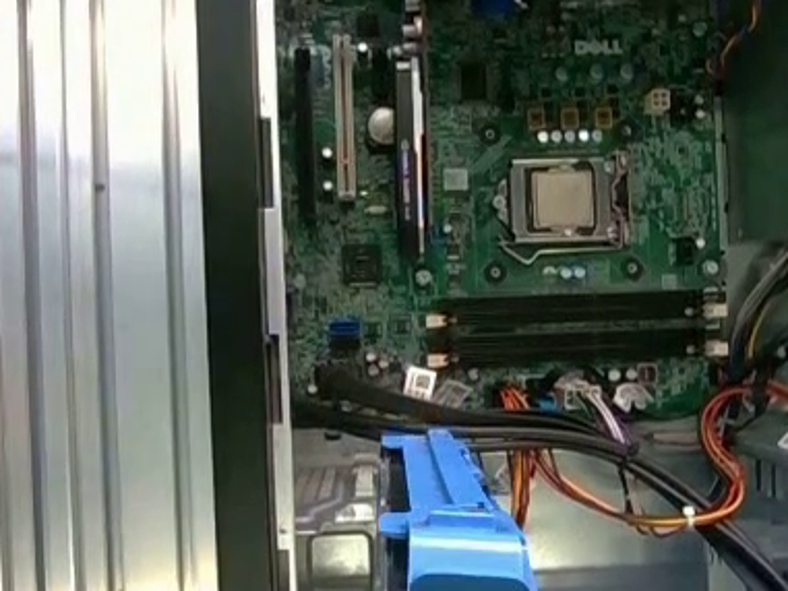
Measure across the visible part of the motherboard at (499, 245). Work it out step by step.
Physical span ≈ 20.3 cm
Opposite edges: (499, 3), (499, 383)
Apparent span = 383 − 3 = 380 px
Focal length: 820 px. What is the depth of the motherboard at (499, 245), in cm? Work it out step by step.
Distance from the camera = focal length × physical span / apparent span = 820 × 20.3 / 380 = 43.8 cm
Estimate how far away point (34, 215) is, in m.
0.451
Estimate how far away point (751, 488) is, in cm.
41.7
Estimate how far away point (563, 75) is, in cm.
43.8
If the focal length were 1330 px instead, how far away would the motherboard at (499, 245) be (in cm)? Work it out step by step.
Distance from the camera = focal length × physical span / apparent span = 1330 × 20.3 / 380 = 71.0 cm
